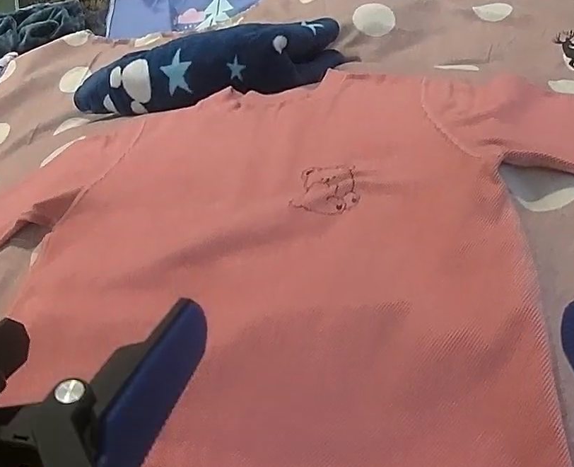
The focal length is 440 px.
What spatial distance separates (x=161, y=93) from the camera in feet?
1.777

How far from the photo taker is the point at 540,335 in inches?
7.21

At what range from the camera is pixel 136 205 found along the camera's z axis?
358 millimetres

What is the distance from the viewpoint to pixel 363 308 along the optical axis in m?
0.233

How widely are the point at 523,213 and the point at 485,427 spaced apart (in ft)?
0.473

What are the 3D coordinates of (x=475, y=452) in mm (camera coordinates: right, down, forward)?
(76, 100, 162)

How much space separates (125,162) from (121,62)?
10.01 inches

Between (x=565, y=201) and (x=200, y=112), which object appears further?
(x=200, y=112)

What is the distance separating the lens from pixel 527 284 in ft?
0.663

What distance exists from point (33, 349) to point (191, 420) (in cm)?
14.6

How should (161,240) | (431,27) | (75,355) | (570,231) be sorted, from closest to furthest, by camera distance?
1. (570,231)
2. (75,355)
3. (161,240)
4. (431,27)

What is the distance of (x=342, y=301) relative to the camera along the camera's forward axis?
0.240m

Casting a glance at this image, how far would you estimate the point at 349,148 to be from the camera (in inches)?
13.52

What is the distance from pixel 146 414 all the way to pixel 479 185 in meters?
0.237

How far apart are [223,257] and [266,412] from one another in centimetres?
11.6

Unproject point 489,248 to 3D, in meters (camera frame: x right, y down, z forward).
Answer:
(0.113, 0.011, 0.227)

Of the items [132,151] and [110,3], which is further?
[110,3]

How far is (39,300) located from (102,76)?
40.5cm

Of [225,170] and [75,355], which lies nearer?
[75,355]

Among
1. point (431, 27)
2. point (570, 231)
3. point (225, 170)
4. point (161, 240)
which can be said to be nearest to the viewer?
point (570, 231)

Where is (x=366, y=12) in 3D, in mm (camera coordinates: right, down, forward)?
(115, -348, 615)

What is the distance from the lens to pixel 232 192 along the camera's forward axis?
0.343 metres

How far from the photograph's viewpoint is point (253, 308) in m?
0.253
